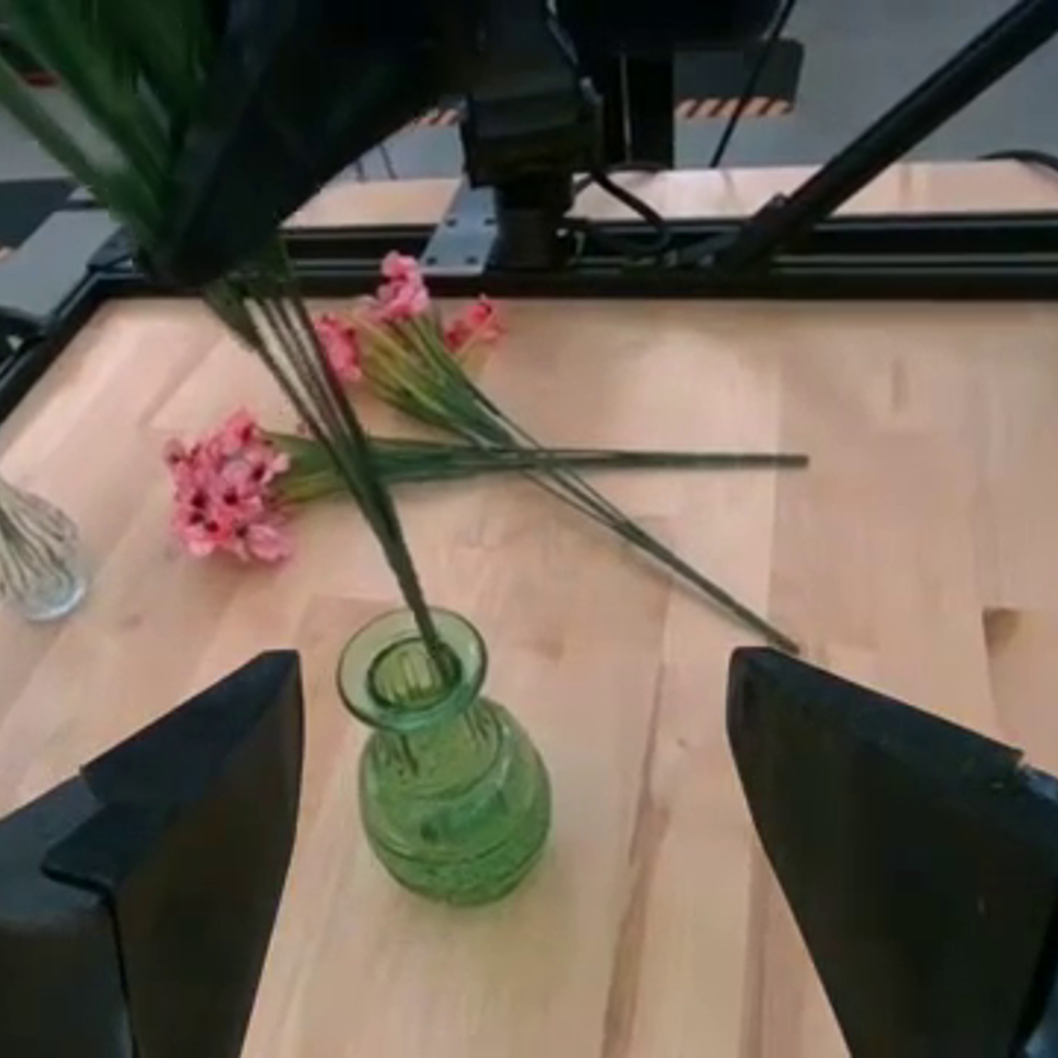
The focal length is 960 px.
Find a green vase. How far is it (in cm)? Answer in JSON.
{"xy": [456, 783], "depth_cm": 33.6}
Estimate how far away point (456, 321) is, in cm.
66.8
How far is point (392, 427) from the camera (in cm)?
61.3
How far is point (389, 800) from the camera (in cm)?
34.4
